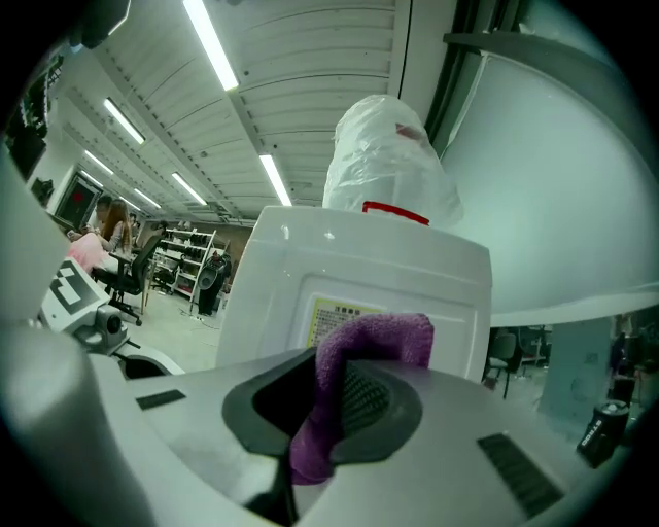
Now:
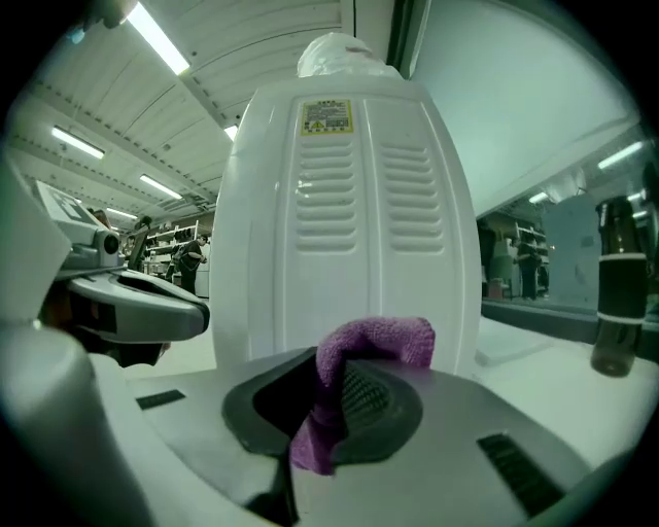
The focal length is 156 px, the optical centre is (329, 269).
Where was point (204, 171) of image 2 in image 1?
[233, 187]
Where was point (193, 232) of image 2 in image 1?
[208, 239]
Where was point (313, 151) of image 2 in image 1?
hidden
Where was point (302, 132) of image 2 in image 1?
hidden
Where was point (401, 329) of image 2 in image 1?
on the gripper
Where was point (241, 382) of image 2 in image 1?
on the gripper
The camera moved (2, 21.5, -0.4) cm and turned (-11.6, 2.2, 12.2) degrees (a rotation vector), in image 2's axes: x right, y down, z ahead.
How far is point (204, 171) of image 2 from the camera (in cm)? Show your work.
Same point in image 1: (233, 187)
Lens distortion: too large to triangulate
Depth ≈ 247.3 cm
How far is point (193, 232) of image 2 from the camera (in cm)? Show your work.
Same point in image 1: (208, 239)
Lens distortion: too large to triangulate
Depth ≈ 314.9 cm
